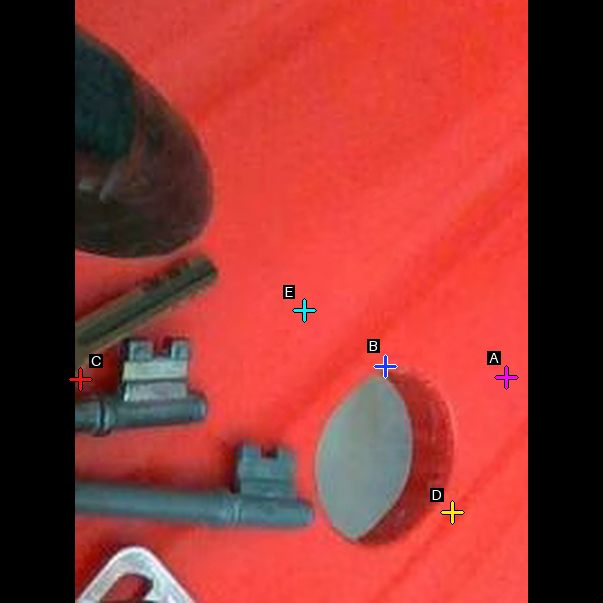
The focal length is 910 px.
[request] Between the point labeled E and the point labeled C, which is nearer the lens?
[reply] The point labeled C
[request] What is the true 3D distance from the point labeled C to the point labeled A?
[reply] 8.3 cm
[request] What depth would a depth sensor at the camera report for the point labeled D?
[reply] 16.1 cm
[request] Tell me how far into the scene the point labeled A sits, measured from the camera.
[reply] 17.1 cm
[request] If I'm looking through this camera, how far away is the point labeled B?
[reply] 15.6 cm
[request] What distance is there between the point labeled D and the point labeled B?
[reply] 2.9 cm
